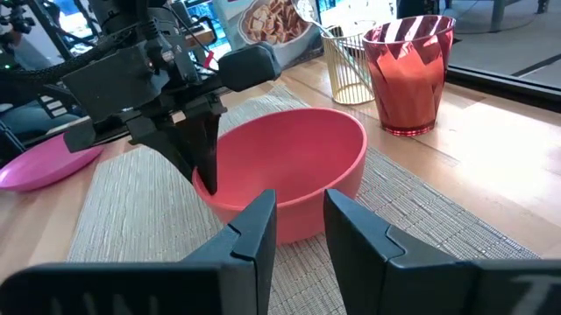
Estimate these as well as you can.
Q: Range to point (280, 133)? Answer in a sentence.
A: From where the picture was taken, point (280, 133) is about 0.307 m away.
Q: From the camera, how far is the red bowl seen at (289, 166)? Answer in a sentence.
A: The depth of the red bowl seen at (289, 166) is 0.308 m.
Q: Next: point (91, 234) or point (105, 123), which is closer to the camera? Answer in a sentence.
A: Between point (91, 234) and point (105, 123), the lens is nearest to point (105, 123).
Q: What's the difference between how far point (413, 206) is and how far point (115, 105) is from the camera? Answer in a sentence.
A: Along the optical axis, point (413, 206) is offset behind point (115, 105) by 0.071 m.
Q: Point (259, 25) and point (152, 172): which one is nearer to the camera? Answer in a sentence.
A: Of point (259, 25) and point (152, 172), the camera is closer to point (152, 172).
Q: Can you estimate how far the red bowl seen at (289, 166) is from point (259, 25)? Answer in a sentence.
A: In the real scene, point (259, 25) and the red bowl seen at (289, 166) are separated by 0.421 m, point to point.
